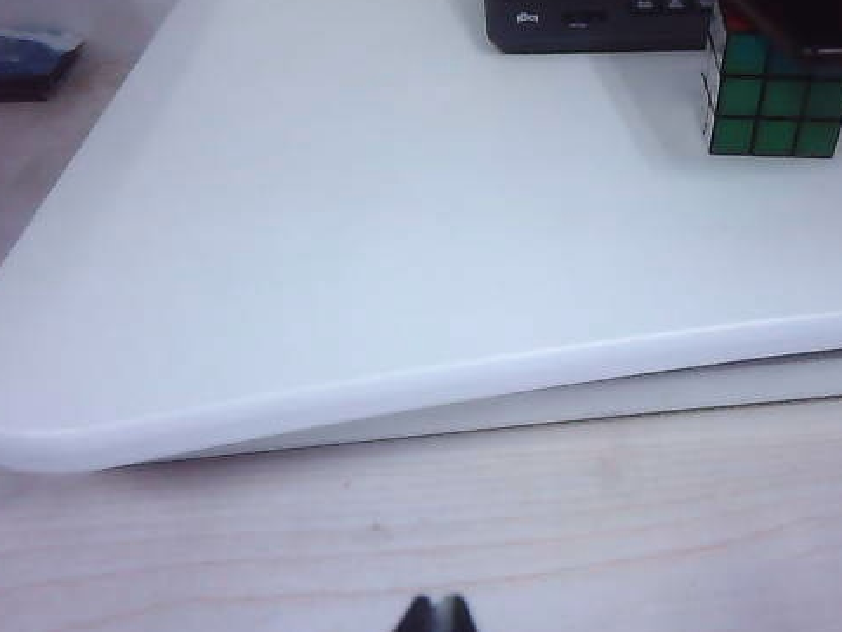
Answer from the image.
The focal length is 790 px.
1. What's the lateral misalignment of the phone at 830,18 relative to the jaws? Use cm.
13.7 cm right
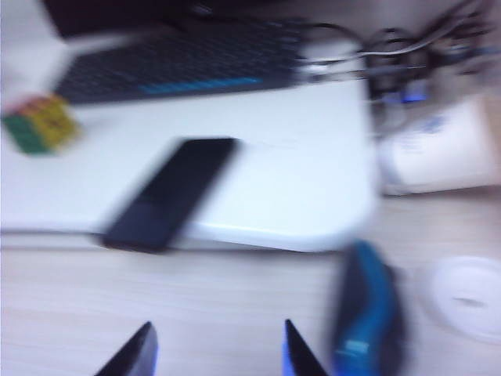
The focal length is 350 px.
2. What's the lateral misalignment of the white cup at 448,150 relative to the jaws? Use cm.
15.7 cm right
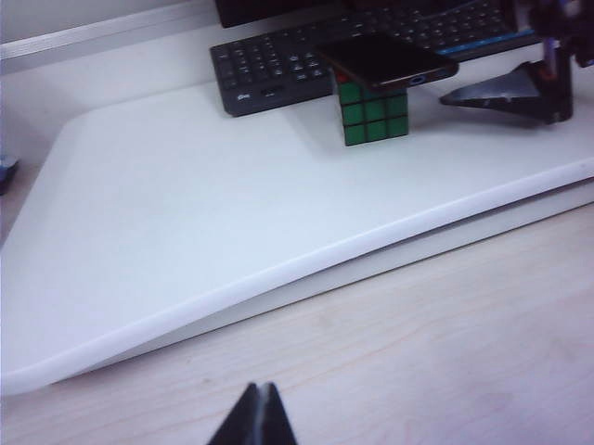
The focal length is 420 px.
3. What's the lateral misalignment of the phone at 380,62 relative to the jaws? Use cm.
6.9 cm right
